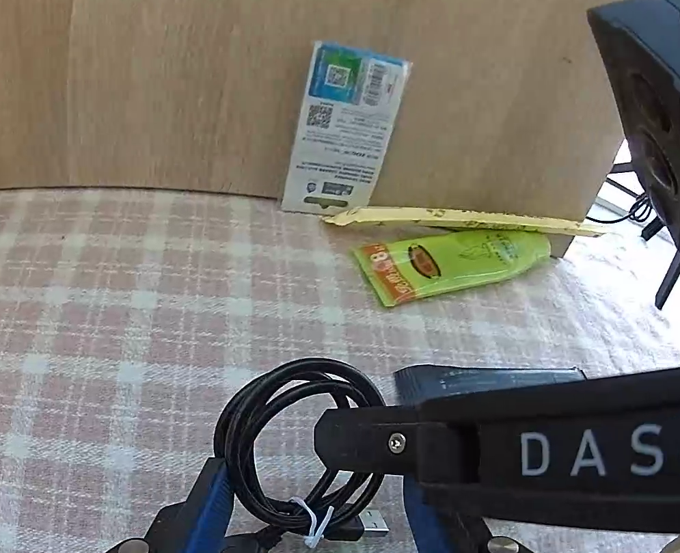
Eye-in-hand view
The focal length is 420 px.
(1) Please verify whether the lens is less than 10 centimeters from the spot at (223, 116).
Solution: No.
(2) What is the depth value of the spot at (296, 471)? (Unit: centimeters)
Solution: 15.3 centimeters.
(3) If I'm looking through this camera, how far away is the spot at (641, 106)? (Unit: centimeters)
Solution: 6.7 centimeters.
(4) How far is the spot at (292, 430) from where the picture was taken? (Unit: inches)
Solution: 6.5 inches.
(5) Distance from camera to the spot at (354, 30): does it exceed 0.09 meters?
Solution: Yes.
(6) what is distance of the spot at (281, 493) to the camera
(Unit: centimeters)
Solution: 14.5 centimeters.
